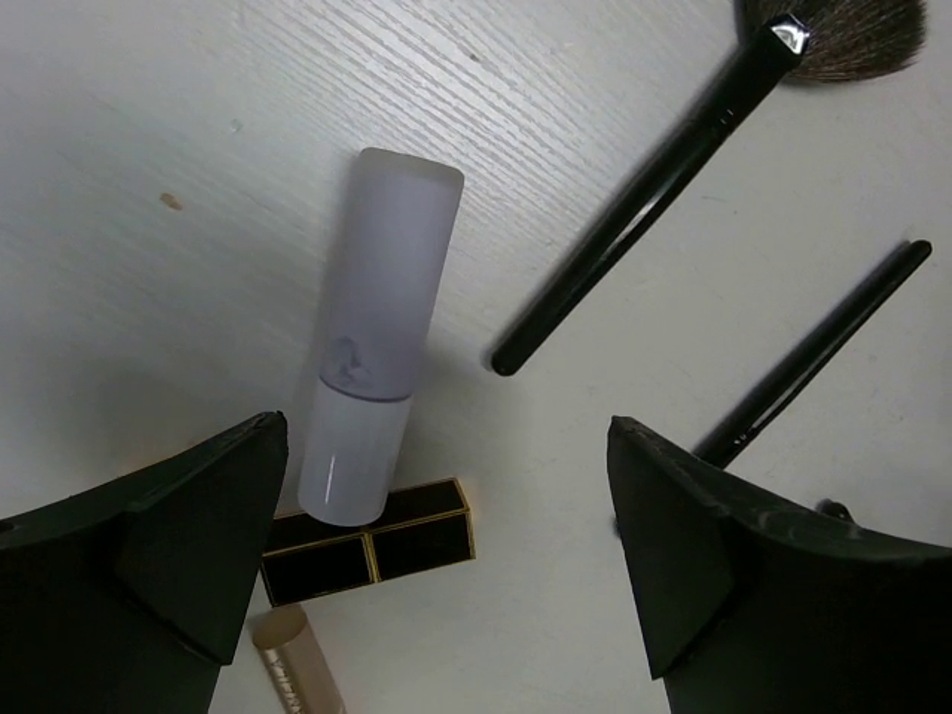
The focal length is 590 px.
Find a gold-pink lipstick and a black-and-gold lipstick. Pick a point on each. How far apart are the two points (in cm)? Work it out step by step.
Gold-pink lipstick: pixel (290, 655), depth: about 21.3 cm
Black-and-gold lipstick: pixel (369, 543), depth: about 20.2 cm
Difference in the image plane: about 5.4 cm
Depth difference = 21.3 - 20.2 = 1.1 cm
Total distance = sqrt(difference in the image plane^2 + depth difference^2) = sqrt(5.4^2 + 1.1^2) = 5.5 cm
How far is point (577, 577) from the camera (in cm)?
25.6
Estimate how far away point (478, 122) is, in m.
0.19
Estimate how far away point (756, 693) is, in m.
0.08
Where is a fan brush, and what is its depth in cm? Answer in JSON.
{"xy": [655, 194], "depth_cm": 19.6}
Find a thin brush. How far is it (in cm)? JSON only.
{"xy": [818, 350], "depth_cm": 23.8}
